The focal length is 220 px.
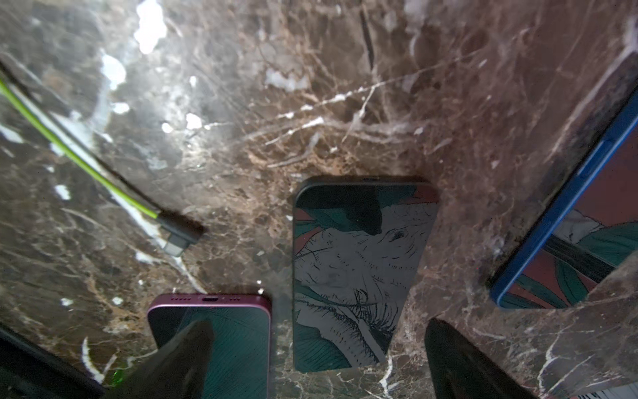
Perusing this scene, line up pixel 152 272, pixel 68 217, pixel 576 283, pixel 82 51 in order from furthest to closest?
pixel 576 283, pixel 152 272, pixel 68 217, pixel 82 51

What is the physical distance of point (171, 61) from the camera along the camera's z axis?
7.6 cm

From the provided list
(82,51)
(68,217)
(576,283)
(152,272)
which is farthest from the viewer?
(576,283)

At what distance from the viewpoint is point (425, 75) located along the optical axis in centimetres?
8.6

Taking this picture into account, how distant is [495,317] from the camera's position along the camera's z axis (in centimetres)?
17.6

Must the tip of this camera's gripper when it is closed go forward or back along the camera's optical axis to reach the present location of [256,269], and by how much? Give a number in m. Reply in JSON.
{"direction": "forward", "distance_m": 0.033}

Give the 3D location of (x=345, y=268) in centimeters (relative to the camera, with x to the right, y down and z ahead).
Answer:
(1.6, 3.4, 12.6)

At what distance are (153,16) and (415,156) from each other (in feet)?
0.352

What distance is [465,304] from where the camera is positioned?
16.3cm

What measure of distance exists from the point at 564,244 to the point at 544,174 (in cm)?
4.8

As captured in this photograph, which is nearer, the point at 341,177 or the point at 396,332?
the point at 341,177

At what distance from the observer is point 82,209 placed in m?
0.100

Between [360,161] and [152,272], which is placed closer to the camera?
[360,161]

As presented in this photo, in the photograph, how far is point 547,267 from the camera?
135 millimetres

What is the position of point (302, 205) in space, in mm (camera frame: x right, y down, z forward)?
(-6, 0, 102)

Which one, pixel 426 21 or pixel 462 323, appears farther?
pixel 462 323

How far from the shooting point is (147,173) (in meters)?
0.095

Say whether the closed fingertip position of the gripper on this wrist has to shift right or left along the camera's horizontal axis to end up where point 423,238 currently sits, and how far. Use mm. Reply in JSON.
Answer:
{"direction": "right", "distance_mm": 57}

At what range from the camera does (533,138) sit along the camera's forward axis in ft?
0.336

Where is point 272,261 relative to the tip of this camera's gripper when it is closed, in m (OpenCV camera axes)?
(-0.025, -0.021, 0.031)

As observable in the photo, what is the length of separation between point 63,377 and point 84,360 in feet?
0.072

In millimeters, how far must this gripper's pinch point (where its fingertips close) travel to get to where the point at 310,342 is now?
76

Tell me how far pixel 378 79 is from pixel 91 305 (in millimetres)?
189

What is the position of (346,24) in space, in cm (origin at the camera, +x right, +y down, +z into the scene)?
(1.0, -5.7, 7.6)

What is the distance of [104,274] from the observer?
0.119 metres

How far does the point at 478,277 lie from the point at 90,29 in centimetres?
21.9

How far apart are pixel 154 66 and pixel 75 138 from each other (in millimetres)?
43
